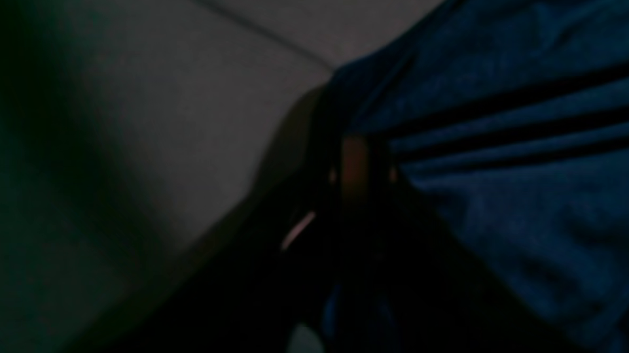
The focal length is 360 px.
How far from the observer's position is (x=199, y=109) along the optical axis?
4.27 inches

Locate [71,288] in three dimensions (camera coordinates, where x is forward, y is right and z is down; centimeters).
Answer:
(10.5, -6.7, 3.2)

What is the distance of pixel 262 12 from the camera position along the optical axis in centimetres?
11.1

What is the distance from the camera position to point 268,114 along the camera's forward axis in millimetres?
114

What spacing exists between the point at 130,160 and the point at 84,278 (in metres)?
0.036

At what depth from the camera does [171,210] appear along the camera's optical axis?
0.108 meters

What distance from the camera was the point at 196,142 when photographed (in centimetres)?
10.9

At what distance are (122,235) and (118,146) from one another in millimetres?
25

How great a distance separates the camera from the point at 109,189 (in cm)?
10.4

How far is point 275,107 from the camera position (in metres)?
0.114

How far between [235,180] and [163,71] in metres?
0.036

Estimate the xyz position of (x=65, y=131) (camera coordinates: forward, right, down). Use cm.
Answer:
(10.1, -6.5, -1.2)

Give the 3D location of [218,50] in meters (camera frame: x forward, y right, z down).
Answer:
(0.109, -0.028, -0.037)

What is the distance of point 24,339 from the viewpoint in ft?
0.340

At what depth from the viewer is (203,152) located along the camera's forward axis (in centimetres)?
10.9

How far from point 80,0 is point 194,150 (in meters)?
0.047
